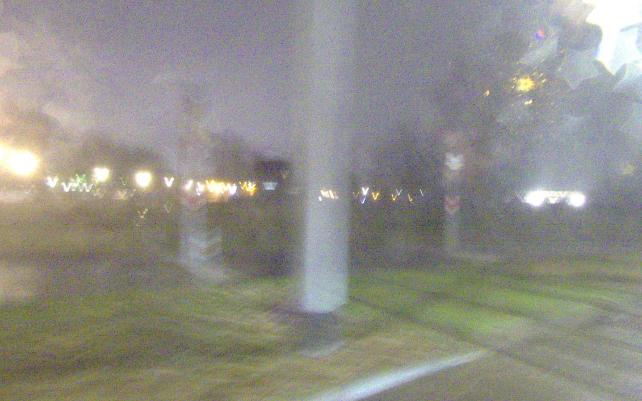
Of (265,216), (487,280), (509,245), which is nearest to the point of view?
(487,280)

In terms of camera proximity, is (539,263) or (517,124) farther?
(517,124)

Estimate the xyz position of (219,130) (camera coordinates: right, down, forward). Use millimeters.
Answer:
(-2177, -1453, 9743)

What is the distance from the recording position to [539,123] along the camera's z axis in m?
20.1

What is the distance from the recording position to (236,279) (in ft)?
26.6

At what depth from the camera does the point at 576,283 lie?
328 inches

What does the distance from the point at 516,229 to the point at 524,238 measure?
3.19 metres

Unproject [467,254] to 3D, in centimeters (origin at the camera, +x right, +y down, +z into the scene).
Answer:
(427, 150, 1265)

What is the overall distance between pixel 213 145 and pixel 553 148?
50.8ft

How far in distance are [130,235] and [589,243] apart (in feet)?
52.5

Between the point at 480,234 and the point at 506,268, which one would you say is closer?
the point at 506,268

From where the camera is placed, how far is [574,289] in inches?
297

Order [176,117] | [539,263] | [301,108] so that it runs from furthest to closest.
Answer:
[539,263] > [176,117] > [301,108]

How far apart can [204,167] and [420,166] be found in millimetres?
36867

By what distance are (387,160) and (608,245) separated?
118 ft

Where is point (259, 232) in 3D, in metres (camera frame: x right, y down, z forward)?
(-2.54, 1.30, 18.75)

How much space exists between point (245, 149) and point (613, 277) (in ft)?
153

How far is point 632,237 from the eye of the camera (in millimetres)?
17826

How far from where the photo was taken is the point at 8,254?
9855mm

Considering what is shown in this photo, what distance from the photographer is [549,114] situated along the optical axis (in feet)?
59.3

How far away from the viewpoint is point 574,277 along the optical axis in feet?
29.4

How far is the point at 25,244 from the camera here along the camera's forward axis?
453 inches

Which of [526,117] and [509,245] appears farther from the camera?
[526,117]
